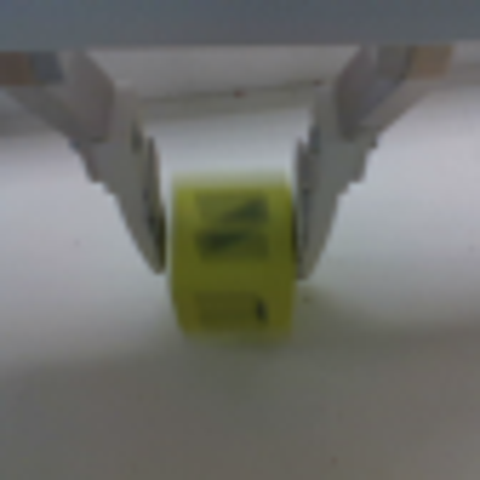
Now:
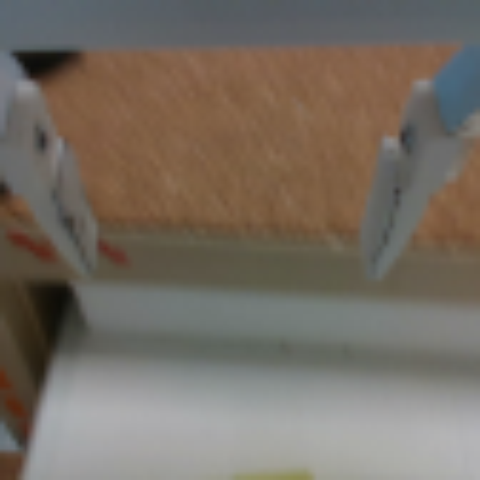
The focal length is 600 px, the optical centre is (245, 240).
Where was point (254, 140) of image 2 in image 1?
out of view
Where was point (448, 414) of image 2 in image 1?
[461, 138]
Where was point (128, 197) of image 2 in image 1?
out of view
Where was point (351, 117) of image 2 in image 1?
out of view
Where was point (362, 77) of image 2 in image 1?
out of view
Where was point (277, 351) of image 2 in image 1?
[234, 106]
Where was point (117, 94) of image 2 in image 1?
out of view
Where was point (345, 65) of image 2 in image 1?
out of view
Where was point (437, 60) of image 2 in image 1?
out of view
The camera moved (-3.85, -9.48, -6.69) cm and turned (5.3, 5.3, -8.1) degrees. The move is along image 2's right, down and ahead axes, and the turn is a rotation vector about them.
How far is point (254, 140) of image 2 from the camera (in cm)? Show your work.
In image 1: out of view, so can't triangulate
Depth by eye ≈ 27.8 cm
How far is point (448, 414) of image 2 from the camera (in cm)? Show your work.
In image 1: (461, 138)
Lens distortion: small
Corrected for the turn = (461, 138) rotated by (-5.3, -5.3, 8.1) degrees = (406, 223)
Parallax in y = 223 - 414 = -191 px
Pixels from centre = 223 - 240 = -17 px
Depth = (focal length × move down - pixels from centre × move ahead) / parallax = (600 × (-9.48) - (-17) × (-6.69)) / (-191) = (-5688 - 113.73) / (-191) = -5801.73 / (-191) = 30.4 cm
